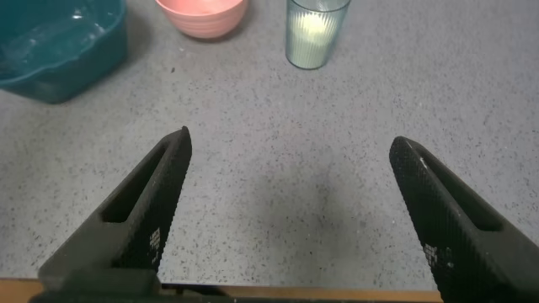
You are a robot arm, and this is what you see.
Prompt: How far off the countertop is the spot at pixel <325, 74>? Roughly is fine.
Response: 0cm

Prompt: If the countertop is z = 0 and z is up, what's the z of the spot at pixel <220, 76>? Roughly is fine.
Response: 0cm

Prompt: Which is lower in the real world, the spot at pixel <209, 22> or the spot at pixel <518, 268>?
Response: The spot at pixel <209, 22>

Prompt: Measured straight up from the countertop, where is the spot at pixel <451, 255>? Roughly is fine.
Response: 24cm

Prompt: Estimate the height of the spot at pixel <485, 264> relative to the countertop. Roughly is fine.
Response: 25cm

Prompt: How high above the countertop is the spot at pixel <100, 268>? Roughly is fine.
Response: 26cm

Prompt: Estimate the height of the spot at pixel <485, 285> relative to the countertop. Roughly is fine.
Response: 25cm

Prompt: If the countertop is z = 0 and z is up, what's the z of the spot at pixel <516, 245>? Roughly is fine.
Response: 25cm

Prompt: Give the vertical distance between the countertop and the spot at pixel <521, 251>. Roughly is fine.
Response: 26cm

